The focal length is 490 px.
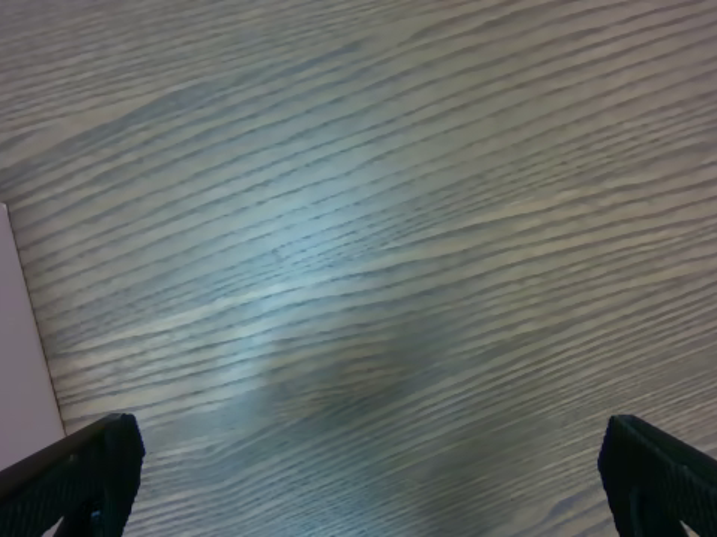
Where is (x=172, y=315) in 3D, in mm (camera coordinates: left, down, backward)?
(100, 25, -262)

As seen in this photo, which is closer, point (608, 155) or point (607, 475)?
point (607, 475)

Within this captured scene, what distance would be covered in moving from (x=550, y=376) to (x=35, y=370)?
0.274m

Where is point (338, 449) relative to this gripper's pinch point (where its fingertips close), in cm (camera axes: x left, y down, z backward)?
(1.2, 6.4, -16.8)

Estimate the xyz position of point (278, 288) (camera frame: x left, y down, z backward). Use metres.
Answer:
(0.044, 0.011, -0.267)

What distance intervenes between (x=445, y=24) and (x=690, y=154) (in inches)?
6.60

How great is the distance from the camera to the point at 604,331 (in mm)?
277

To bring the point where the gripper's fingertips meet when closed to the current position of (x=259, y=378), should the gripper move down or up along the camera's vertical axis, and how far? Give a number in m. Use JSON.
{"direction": "down", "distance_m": 0.025}

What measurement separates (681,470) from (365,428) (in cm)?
20.8

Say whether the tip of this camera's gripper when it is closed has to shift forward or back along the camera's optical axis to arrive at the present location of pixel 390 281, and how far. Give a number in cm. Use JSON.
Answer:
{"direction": "forward", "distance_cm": 17.6}

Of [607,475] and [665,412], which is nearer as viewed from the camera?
[607,475]

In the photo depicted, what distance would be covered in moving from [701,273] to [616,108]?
11.1 cm

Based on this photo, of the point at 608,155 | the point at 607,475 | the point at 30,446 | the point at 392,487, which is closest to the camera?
the point at 607,475

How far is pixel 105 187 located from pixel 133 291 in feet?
0.195

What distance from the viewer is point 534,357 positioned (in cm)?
27.4

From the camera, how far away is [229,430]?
260 mm

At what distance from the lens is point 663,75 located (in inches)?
11.45

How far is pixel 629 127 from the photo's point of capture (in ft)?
0.942

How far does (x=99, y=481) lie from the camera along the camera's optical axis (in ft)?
0.276

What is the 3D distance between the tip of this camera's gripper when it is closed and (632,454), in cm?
4.8

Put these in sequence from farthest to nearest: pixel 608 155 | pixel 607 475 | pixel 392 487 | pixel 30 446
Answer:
pixel 608 155 → pixel 392 487 → pixel 30 446 → pixel 607 475

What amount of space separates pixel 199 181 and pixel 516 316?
0.633 feet

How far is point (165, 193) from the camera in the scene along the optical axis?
0.872ft

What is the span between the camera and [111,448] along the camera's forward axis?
0.088 m

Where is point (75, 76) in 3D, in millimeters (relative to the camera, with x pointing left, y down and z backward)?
(157, -106, -267)

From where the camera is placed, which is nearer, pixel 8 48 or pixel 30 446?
pixel 30 446

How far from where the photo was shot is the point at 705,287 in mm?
283
